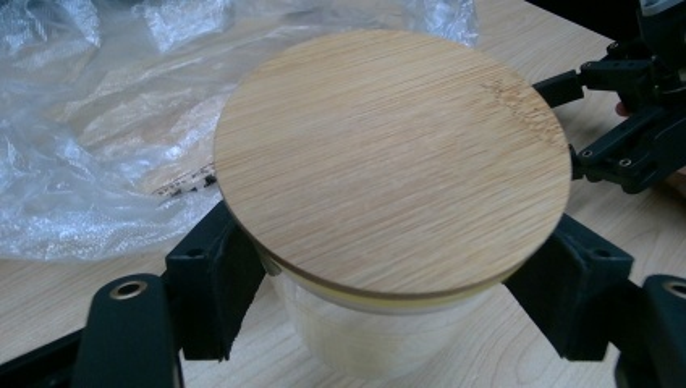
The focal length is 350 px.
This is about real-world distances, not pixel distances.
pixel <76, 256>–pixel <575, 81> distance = 38.0 cm
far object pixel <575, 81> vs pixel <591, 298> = pixel <575, 81>
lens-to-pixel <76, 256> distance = 22.1 cm
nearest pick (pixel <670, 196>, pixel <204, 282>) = pixel <204, 282>
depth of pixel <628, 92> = 24.6 cm
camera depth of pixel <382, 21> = 36.3 cm
